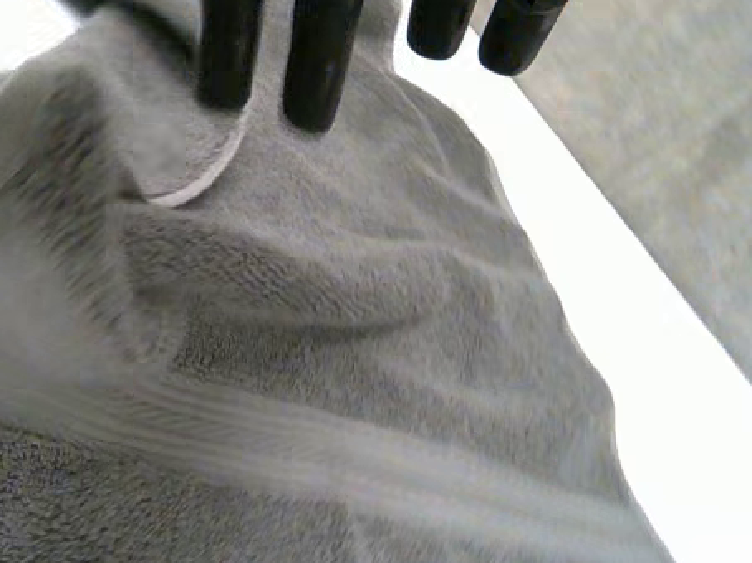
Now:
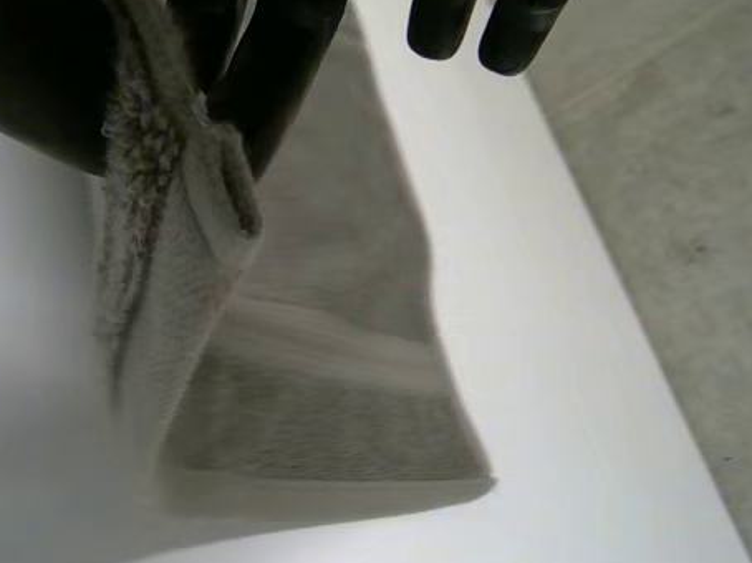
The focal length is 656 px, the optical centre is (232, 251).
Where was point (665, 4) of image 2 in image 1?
[728, 54]
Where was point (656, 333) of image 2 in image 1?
out of view
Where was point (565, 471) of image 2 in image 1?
out of view
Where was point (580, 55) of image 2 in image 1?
[633, 121]
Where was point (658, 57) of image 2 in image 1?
[734, 114]
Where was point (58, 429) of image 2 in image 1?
out of view
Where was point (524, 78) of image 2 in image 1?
[569, 154]
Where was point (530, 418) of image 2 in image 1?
out of view
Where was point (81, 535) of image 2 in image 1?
out of view
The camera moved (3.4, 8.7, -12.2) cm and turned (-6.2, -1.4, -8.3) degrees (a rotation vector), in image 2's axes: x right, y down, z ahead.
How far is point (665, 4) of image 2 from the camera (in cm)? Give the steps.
Same point in image 1: (728, 54)
Lens distortion: small
With the camera's turn undone = (728, 54) rotated by (6.2, 1.4, 8.3) degrees = (801, 50)
Disparity in x = 801 - 665 = 136 px
Pixels from centre = 801 - 232 = 569 px
Depth = (focal length × move right - pixels from centre × move ahead) / disparity = (656 × 3.4 - 569 × (-12.2)) / 136 = (2230.4 - (-6941.8)) / 136 = 9172.2 / 136 = 67.4 cm
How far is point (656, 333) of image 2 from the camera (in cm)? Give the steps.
Same point in image 1: out of view, so can't triangulate
Estimated depth ≈ 64.8 cm
